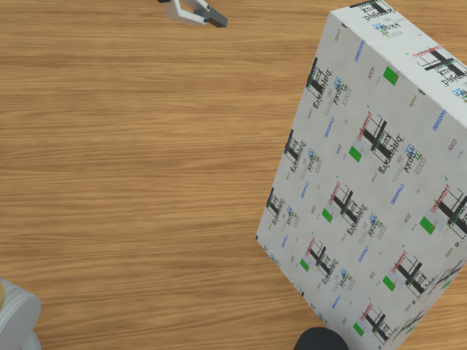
Please estimate how far the surface at (291,224) lies from the surface at (367,193). Use m.
0.128 m
The surface at (367,193) closer than the surface at (112,183)? Return a boolean.
True
Length of the straight line joining the surface at (346,213) and the surface at (25,195)? Use m.
0.358 m
I need to know: is the surface at (346,213) over 1 m from the camera? Return a boolean.
False
How far is the surface at (283,240) to the surface at (408,323)? Use m.
0.152 m
